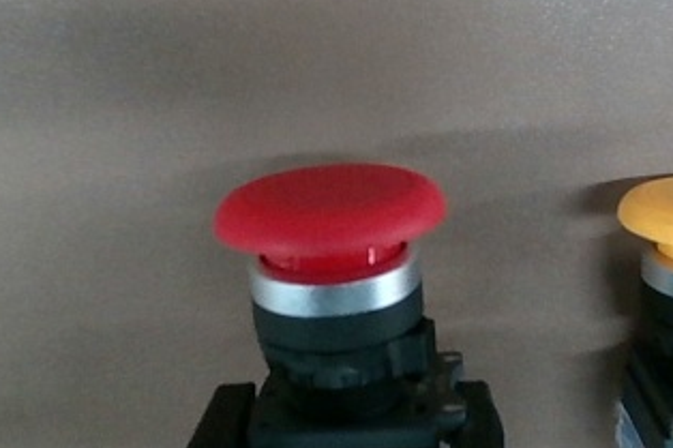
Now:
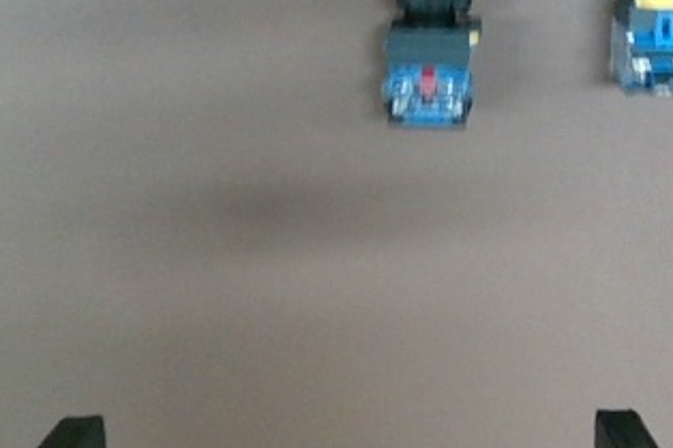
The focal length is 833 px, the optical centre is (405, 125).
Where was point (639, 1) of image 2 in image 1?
out of view
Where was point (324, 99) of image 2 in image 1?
out of view
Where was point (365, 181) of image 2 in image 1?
out of view
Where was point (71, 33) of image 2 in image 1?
out of view
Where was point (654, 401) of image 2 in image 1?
out of view
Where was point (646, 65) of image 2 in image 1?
out of view
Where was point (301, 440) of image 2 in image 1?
out of view
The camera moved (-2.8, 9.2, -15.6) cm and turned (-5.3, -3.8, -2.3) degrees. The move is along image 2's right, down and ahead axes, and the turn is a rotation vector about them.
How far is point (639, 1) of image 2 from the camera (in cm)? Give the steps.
Match in image 1: out of view, so can't triangulate
Depth by eye ≈ 31.0 cm
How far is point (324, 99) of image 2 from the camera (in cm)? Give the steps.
Match in image 1: out of view, so can't triangulate
Depth by eye ≈ 36.4 cm
